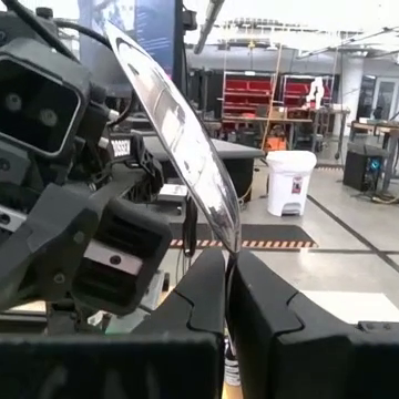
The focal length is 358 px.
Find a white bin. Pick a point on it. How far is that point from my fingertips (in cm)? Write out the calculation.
Where the fingertips would meet: at (224, 262), depth ~ 10.9 cm
White bin: at (288, 182), depth ~ 342.5 cm
Ahead = object depth - fingertip depth = 342.5 - 10.9 = 331.6 cm
Right of the fingertips ~ 93.6 cm
Down from the fingertips ~ -20.5 cm
Distance = sqrt(ahead**2 + right**2 + down**2) = sqrt(331.6**2 + 93.6**2 + (-20.5)**2) = 345.2 cm
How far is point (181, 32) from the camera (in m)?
0.698
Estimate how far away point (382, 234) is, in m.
3.116
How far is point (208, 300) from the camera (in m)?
0.070
